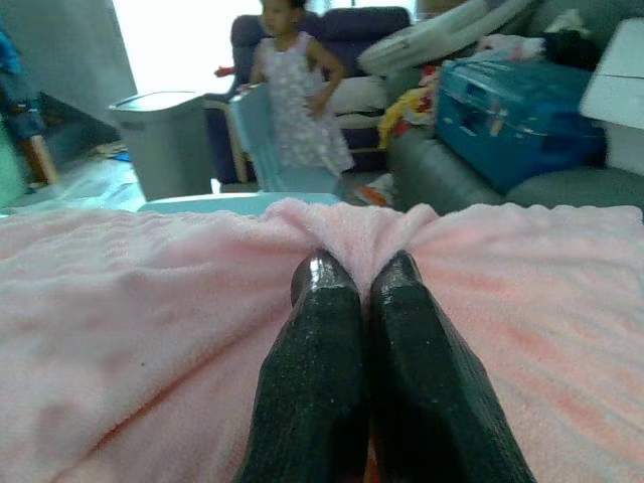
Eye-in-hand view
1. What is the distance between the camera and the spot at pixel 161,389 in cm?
I'd estimate 9.1 centimetres.
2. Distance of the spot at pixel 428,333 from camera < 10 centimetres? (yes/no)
yes
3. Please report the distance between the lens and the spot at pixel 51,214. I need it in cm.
The depth is 18.9 centimetres.
